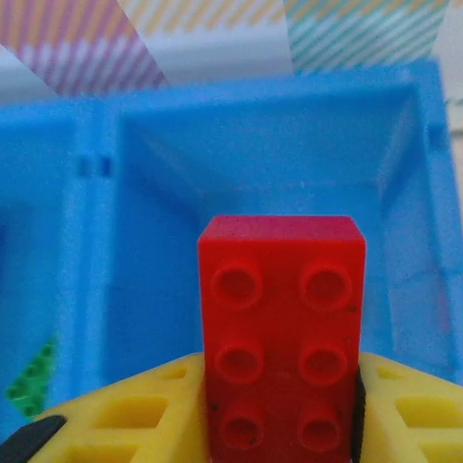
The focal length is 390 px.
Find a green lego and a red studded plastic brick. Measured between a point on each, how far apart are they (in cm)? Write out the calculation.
Green lego: pixel (27, 393), depth ≈ 24.3 cm
Red studded plastic brick: pixel (282, 278), depth ≈ 7.0 cm
Offset in the image plane ≈ 18.5 cm
Depth offset = 24.3 - 7.0 = 17.3 cm
Total distance = √(offset in the image plane² + depth offset²) = √(18.5² + 17.3²) = 25.3 cm
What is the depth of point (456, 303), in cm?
14.2
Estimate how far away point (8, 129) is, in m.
0.188
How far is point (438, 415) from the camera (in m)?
0.070
